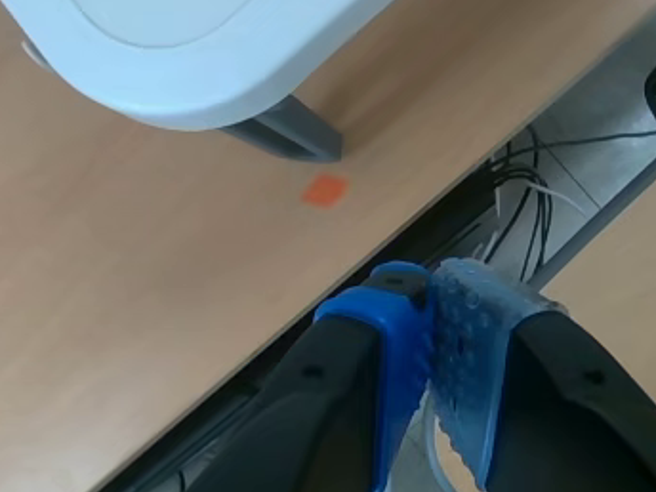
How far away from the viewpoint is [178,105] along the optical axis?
9.86 inches

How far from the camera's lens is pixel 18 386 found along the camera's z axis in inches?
20.37

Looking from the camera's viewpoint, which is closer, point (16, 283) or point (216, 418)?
point (16, 283)

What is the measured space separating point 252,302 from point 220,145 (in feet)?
0.34

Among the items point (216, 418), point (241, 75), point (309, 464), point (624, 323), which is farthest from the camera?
point (216, 418)

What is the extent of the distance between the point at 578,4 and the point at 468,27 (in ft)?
0.21

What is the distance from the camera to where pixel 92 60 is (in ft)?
0.83

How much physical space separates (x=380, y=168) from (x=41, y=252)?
0.24 meters

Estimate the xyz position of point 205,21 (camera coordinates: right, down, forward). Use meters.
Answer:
(-0.040, -0.073, 0.248)

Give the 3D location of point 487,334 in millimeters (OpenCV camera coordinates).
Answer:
(24, 13, 110)

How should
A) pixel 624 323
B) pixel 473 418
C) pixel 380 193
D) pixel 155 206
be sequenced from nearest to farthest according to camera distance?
pixel 473 418
pixel 624 323
pixel 380 193
pixel 155 206

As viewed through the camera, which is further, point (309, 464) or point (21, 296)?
point (21, 296)

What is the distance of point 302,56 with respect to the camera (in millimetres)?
249

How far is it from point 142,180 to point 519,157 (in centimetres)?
71.5

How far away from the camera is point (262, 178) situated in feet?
1.59

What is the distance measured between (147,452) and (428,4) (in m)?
0.43

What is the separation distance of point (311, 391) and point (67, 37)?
0.668ft

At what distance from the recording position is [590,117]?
1.07 m

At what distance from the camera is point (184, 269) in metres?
0.49

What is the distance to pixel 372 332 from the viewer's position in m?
0.10

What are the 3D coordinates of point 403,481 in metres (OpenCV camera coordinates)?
(0.120, 0.375, 1.174)

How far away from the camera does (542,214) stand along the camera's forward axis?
107.8 centimetres

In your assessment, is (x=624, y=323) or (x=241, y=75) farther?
(x=624, y=323)
